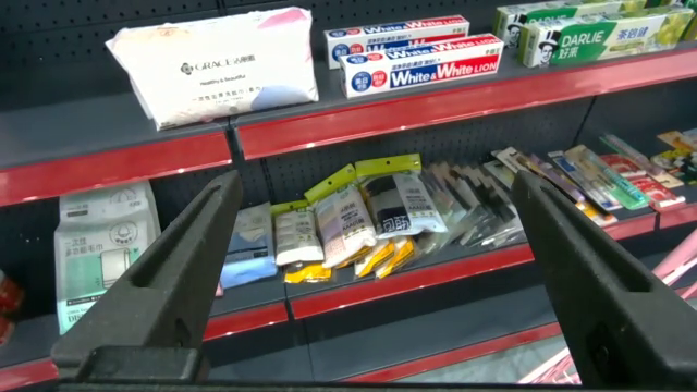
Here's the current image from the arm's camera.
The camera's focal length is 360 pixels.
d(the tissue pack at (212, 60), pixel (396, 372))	0.952 m
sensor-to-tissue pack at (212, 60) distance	0.393 m
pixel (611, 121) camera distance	1.035 m
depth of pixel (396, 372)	1.022 m
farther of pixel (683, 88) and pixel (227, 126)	pixel (683, 88)
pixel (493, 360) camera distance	1.069 m
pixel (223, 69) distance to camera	0.401 m
